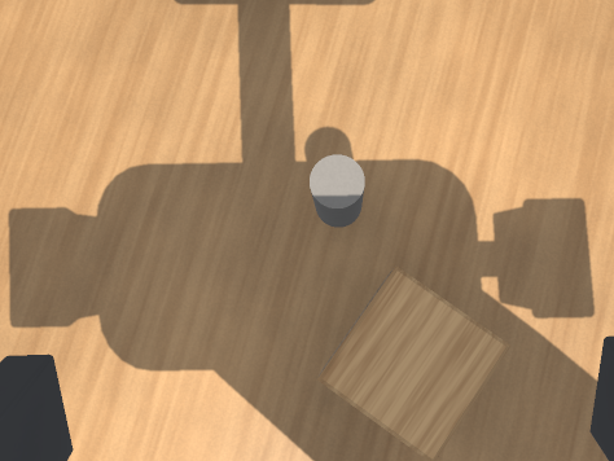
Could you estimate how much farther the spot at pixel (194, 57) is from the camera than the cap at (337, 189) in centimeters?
4.2
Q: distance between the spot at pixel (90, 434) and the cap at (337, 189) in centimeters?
10.6
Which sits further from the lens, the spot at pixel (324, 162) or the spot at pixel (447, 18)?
spot at pixel (447, 18)
